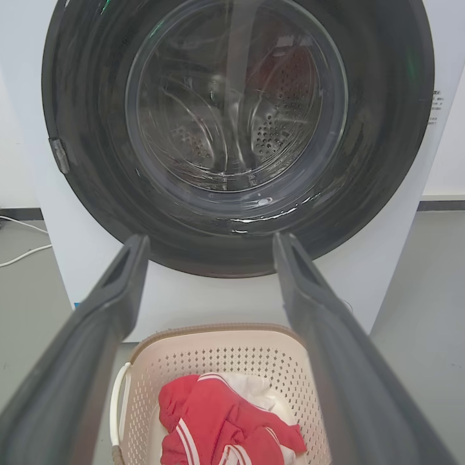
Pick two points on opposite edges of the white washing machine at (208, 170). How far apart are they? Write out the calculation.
Physical span: about 59.1 cm
Endpoints: (32, 170), (428, 170)
Span in the image = 428 - 32 = 396 px
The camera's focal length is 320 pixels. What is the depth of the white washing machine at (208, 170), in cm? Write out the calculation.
Distance = focal length * physical span / span in the image = 320 * 59.1 / 396 = 47.8 cm
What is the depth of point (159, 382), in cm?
54.8
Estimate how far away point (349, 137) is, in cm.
43.5
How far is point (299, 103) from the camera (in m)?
0.452
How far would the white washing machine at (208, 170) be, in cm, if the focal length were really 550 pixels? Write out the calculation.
Distance = focal length * physical span / span in the image = 550 * 59.1 / 396 = 82.1 cm
